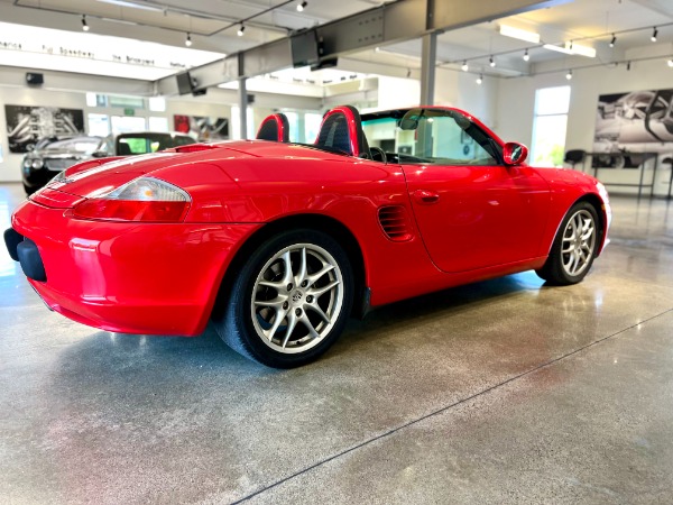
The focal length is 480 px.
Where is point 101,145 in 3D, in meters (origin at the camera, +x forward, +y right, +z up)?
(8.65, -4.22, 1.92)

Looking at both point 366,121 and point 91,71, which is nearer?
point 366,121

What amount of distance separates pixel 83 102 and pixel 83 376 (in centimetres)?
1990

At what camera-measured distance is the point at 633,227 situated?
272 inches

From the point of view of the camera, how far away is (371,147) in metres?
2.50

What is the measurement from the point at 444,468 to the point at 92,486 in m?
0.99

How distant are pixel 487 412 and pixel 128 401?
1.31 metres

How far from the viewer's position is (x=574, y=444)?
60.1 inches

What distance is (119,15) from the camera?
10.1 meters

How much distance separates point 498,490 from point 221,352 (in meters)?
1.35

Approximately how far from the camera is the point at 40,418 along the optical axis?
1660 millimetres

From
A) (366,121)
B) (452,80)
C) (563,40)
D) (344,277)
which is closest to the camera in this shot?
(344,277)

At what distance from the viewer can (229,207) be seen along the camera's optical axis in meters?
1.75

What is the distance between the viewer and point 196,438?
5.09ft

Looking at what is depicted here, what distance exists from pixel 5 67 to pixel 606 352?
56.9ft

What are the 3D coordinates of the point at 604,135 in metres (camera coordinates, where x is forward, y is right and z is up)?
(14.79, 8.22, 3.60)

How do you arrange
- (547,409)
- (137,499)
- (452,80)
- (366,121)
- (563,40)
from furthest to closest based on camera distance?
(452,80) > (563,40) > (366,121) > (547,409) > (137,499)

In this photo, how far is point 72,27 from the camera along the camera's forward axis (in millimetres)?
9953

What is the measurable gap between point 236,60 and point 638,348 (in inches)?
457

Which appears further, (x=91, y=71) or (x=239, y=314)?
(x=91, y=71)

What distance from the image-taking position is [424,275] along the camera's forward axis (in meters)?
2.41

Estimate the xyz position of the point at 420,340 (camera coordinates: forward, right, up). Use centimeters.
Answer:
(240, 42, -44)
